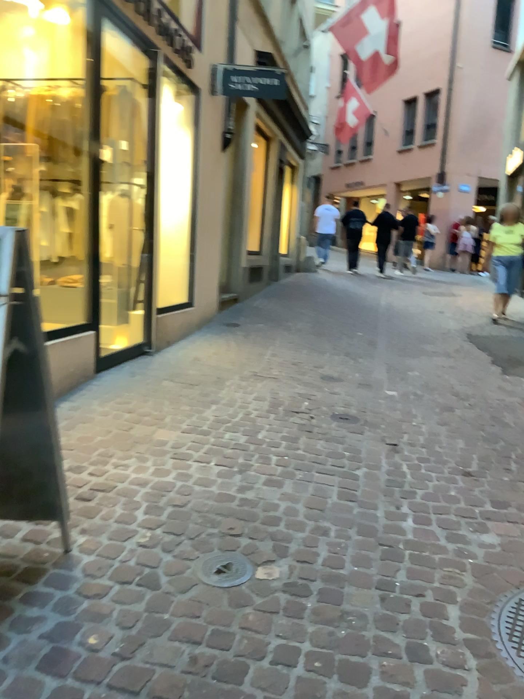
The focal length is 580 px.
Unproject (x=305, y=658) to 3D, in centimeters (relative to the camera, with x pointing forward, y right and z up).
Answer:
(169, 13, -91)

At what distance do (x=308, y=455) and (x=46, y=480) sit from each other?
4.87 feet

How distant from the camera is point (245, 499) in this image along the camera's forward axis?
2.57 metres

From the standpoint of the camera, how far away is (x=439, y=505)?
260 cm

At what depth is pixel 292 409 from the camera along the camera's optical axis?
3.75 meters

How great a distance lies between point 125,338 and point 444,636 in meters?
3.45

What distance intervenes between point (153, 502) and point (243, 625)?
82 centimetres

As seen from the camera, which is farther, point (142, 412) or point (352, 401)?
point (352, 401)

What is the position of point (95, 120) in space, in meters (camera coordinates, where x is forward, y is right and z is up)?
(3.88, -1.10, 1.47)

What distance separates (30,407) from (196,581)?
0.81m

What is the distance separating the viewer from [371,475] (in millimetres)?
2896

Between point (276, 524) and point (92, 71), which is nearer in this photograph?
point (276, 524)

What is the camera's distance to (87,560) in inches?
81.2

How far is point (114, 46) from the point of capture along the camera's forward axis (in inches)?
167

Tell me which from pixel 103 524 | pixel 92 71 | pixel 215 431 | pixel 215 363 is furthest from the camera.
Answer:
pixel 215 363

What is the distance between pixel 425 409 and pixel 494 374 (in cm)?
128

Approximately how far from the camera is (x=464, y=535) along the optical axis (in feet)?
7.72

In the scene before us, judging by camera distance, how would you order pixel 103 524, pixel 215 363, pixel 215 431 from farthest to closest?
1. pixel 215 363
2. pixel 215 431
3. pixel 103 524

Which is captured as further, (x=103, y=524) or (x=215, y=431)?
(x=215, y=431)

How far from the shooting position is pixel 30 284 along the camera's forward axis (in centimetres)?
172

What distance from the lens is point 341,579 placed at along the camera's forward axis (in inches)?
80.7

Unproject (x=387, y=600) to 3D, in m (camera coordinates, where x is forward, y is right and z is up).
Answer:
(1.94, 0.42, -0.86)

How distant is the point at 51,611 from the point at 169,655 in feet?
1.37
